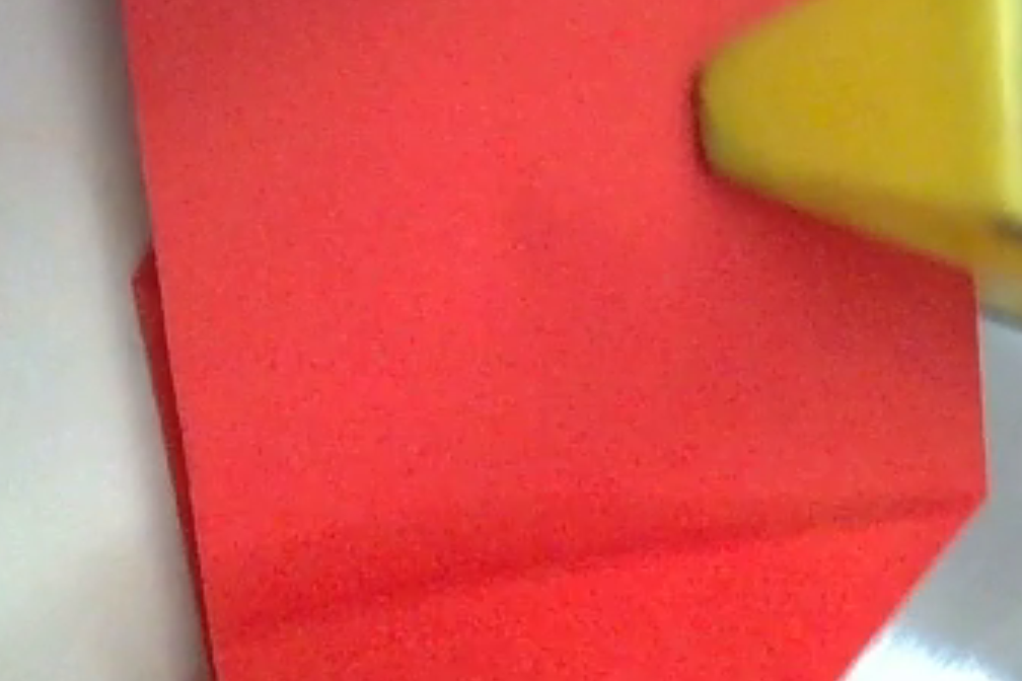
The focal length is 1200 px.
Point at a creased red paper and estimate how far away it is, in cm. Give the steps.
Position in the image: (503, 196)
Edge pixels: (161, 394), (974, 310)
Apparent span = sqrt((974 - 161)**2 + (394 - 310)**2) = 817 px
Actual span ~ 10.2 cm
Distance from the camera = focal length * actual span / apparent span = 1200 * 10.2 / 817 = 15.0 cm
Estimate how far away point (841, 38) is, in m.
0.131
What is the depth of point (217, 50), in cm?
13.1
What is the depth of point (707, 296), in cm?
14.8
